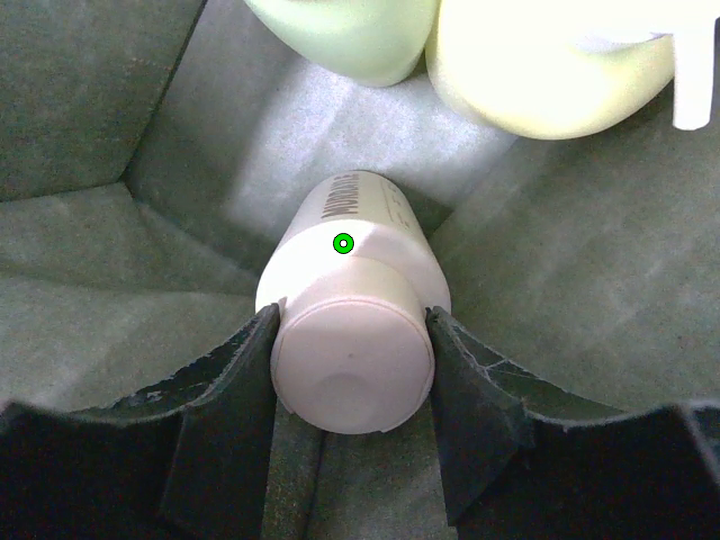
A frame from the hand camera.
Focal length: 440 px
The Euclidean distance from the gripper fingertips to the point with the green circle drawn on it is 27 millimetres.
